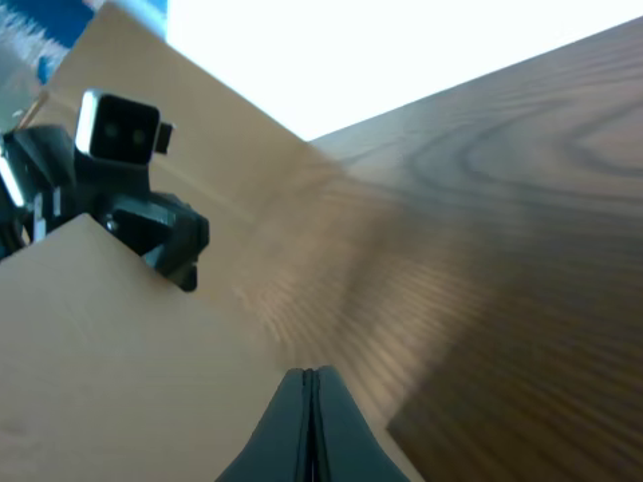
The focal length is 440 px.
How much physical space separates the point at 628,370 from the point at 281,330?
400 mm

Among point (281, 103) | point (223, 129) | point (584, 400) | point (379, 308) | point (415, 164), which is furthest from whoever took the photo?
point (223, 129)

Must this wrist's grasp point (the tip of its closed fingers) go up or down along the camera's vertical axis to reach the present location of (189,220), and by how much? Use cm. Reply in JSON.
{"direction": "up", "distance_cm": 4.5}

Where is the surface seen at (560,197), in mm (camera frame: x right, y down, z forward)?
(152, -28, 277)

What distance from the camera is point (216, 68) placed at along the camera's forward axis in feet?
2.879

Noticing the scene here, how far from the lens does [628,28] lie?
303 millimetres

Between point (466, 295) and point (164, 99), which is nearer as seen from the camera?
point (466, 295)

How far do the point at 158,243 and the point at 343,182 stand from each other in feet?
1.344

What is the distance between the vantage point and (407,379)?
308 millimetres

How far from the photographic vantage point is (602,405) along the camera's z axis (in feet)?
0.637

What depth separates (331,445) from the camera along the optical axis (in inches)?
2.45

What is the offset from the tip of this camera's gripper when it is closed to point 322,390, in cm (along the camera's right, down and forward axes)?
(0.2, -0.7, -1.4)

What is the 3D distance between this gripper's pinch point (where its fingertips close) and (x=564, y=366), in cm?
17.6

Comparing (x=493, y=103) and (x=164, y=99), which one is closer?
(x=493, y=103)

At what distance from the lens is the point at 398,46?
476 mm

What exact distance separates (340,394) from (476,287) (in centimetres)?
24.3

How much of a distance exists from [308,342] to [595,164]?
30.8 centimetres

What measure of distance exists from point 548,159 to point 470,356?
14.8cm

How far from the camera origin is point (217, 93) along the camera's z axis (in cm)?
90.7

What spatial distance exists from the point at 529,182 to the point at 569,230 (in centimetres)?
6.2

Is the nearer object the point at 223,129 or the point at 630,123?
the point at 630,123

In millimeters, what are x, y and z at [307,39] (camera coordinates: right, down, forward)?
(-19, -268, 574)

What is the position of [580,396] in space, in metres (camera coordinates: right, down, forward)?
(0.121, 0.073, 0.203)

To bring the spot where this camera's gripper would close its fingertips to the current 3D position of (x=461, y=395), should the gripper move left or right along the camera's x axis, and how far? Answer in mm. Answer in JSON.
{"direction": "right", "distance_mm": 86}

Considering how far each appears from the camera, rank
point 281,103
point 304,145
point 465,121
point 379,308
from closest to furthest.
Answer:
1. point 379,308
2. point 465,121
3. point 281,103
4. point 304,145

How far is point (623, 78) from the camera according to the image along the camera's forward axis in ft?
0.933

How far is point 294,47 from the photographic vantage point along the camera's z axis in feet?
2.028
